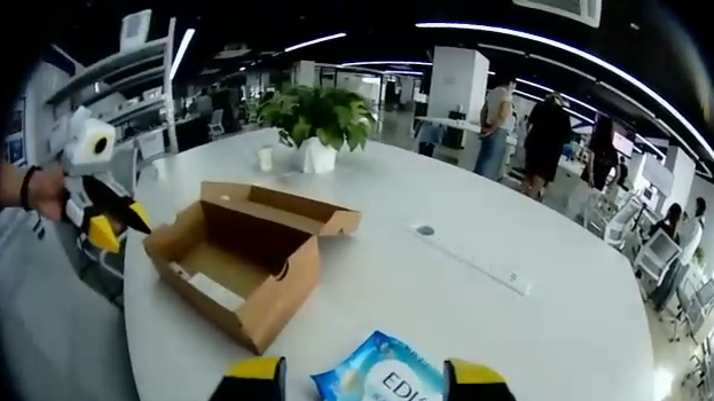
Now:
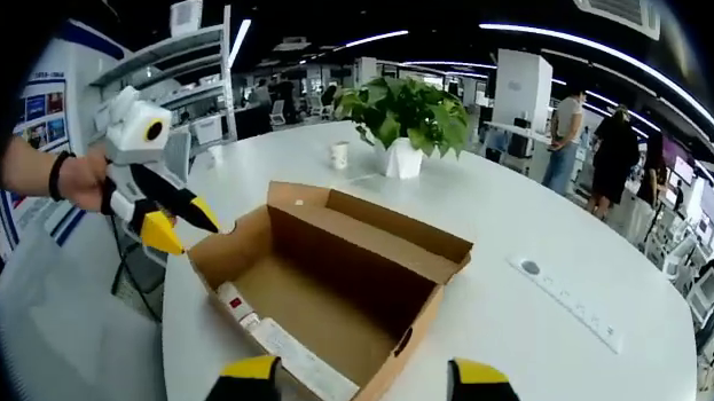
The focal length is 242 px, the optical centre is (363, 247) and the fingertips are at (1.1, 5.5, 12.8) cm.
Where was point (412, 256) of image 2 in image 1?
[304, 223]
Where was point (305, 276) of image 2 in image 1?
[233, 254]
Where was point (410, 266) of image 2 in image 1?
[297, 226]
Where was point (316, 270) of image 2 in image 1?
[239, 247]
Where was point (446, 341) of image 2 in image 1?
[334, 287]
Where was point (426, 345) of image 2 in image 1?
[319, 290]
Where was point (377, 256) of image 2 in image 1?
[274, 223]
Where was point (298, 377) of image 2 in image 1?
[216, 302]
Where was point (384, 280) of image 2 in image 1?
[282, 243]
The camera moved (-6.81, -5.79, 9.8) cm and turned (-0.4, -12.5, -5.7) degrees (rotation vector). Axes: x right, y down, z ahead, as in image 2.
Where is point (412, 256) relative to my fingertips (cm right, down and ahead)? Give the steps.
Same point in image 1: (304, 223)
Lens distortion: small
Corrected for the turn = (304, 223) rotated by (0.4, 12.5, 5.7) degrees = (360, 219)
Shift in x = 360 - 412 = -52 px
Pixels from centre = 360 - 363 = -3 px
Depth = (focal length × move right - pixels from centre × move ahead) / shift = (242 × (-6.81) - (-3) × 9.8) / (-52) = (-1648.02 - (-29.4)) / (-52) = -1618.62 / (-52) = 31.1 cm
Right of the camera = (x - centre x) × depth / focal length = (412 - 363) × 31.1 / 242 = 6.3 cm
Down from the camera = (y - centre y) × depth / focal length = (256 - 247) × 31.1 / 242 = 1.2 cm
Offset = (right, down, depth) - fingertips = (6.3, 1.2, 31.1) - (1.1, 5.5, 12.8) = (5.2, -4.3, 18.3) cm
Would closing now pinch that exact spot? no
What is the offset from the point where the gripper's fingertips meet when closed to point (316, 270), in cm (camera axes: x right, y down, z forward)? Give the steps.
Same point in image 1: (239, 247)
Lens distortion: too large to triangulate
Estimated depth ≈ 35.9 cm
Right of the camera = (x - centre x) × depth / focal length = (316 - 363) × 35.9 / 242 = -7.0 cm
Down from the camera = (y - centre y) × depth / focal length = (270 - 247) × 35.9 / 242 = 3.4 cm
Offset = (right, down, depth) - fingertips = (-7.0, 3.4, 35.9) - (1.1, 5.5, 12.8) = (-8.1, -2.1, 23.1) cm
Would closing now pinch that exact spot? no
